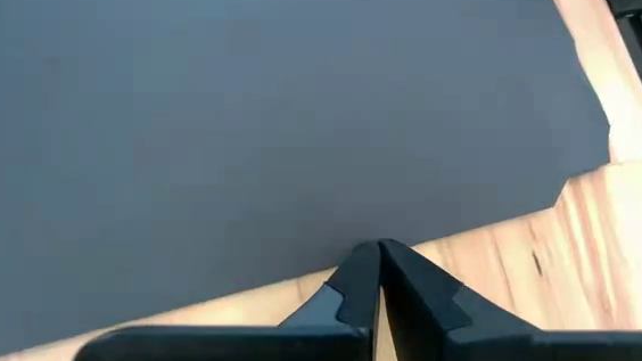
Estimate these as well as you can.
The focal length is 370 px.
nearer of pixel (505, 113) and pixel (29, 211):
pixel (29, 211)
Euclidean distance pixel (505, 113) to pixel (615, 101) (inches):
1.7
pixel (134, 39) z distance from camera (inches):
4.6
